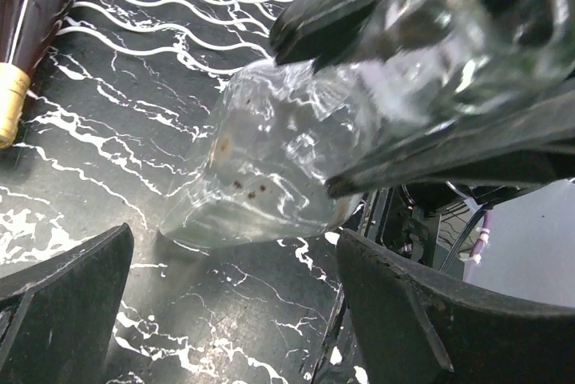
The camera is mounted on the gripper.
Q1. Judging by the camera view, is the dark wine bottle within 0.65 metres of the gripper's fingertips, straight-line?
1. Yes
2. No
A1. 1

Q2. Would the fingertips go beyond being level with the gold foil cap @ (7, 80) if the gripper moved 0.074 metres the way it points?
1. Yes
2. No
A2. 2

Q3. If the gold foil cap @ (7, 80) is moved to line up with the still gripper, must that move be to the right?
1. Yes
2. No
A3. 1

Q4. When the dark wine bottle is moved to the gold foil cap @ (7, 80), is the motion up or down in the image?
1. up
2. down
A4. 2

